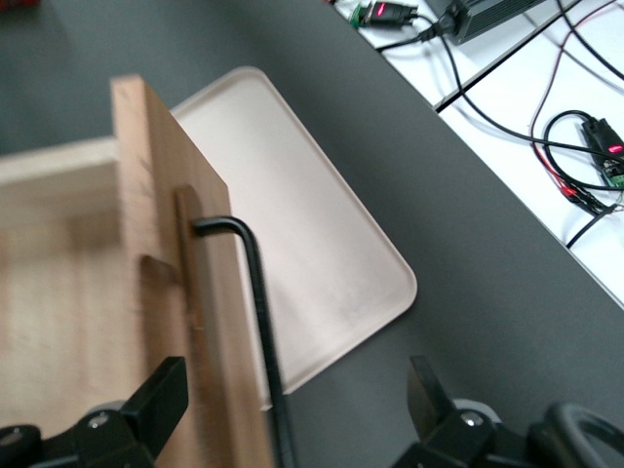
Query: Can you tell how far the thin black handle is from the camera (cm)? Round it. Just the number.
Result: 19
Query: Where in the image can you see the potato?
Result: Not in frame.
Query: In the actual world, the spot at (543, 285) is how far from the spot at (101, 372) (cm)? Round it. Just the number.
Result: 44
